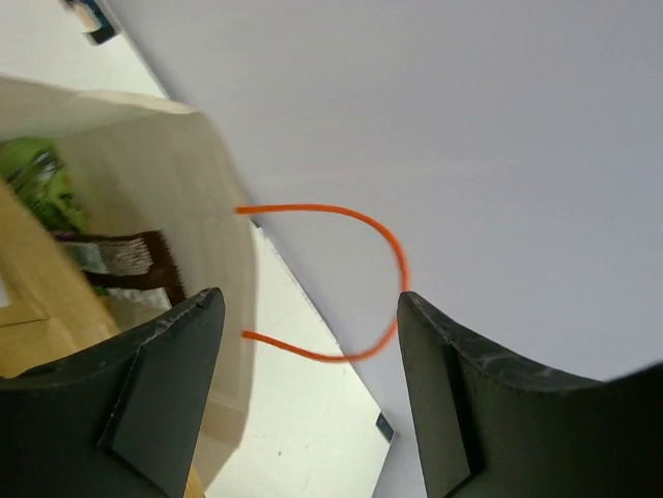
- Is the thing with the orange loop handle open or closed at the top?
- open
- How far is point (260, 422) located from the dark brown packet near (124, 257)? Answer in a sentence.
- In the real scene, point (260, 422) and the dark brown packet near (124, 257) are separated by 17.9 in, point to point.
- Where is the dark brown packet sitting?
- inside the pale container, next to something green
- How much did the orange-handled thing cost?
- The photo doesn't show what it cost, so I can't tell.
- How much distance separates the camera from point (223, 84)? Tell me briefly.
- The distance from the camera to point (223, 84) is 17.6 in.
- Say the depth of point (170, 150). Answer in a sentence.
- From where the picture was taken, point (170, 150) is about 9.1 in away.
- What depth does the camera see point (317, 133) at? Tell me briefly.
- The depth of point (317, 133) is 17.2 in.
